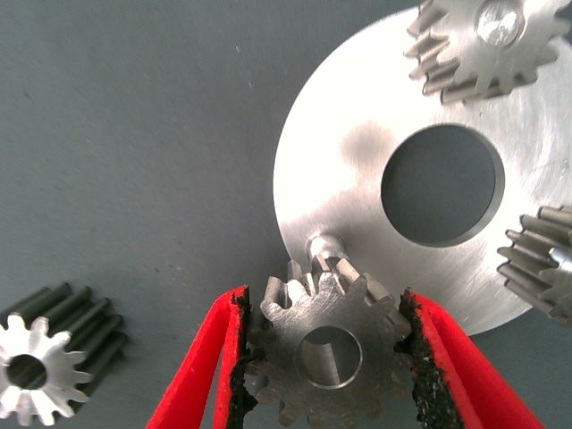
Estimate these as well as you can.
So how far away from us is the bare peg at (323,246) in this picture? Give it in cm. 12.8 centimeters
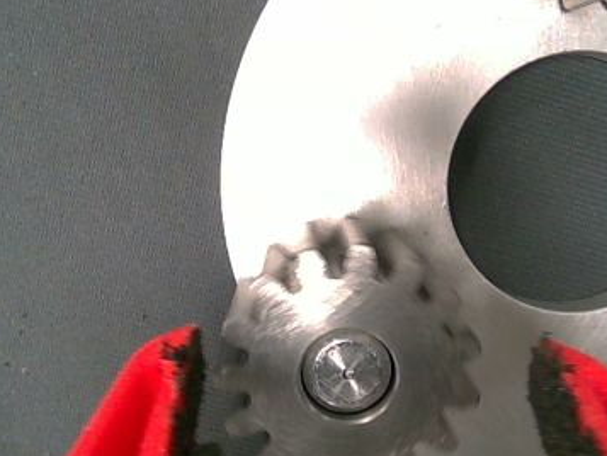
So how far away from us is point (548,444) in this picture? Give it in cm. 8.6 centimeters
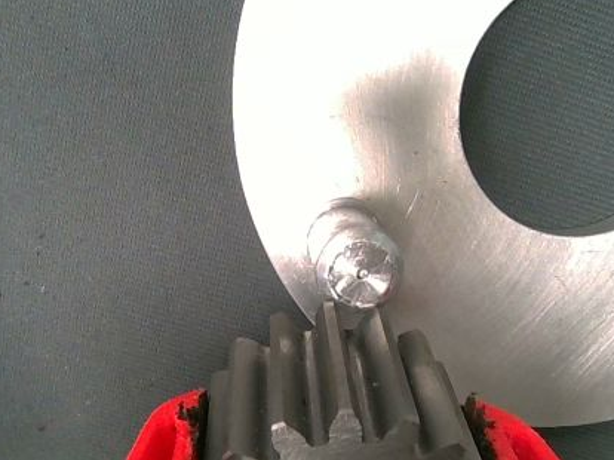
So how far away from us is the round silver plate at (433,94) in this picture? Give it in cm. 11.3 centimeters
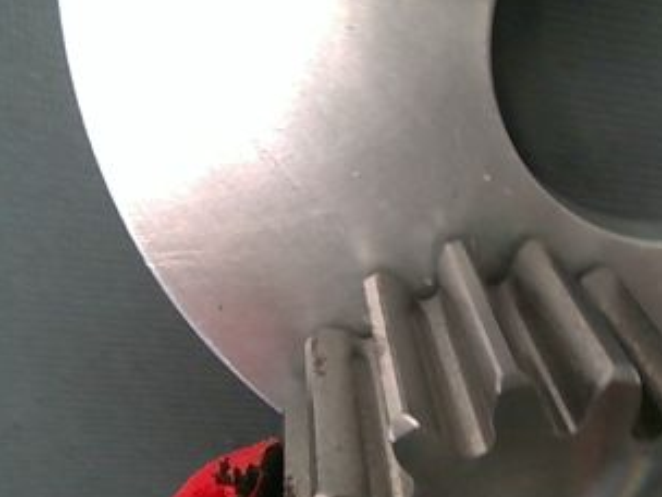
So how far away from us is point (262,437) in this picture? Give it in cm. 11.6 centimeters
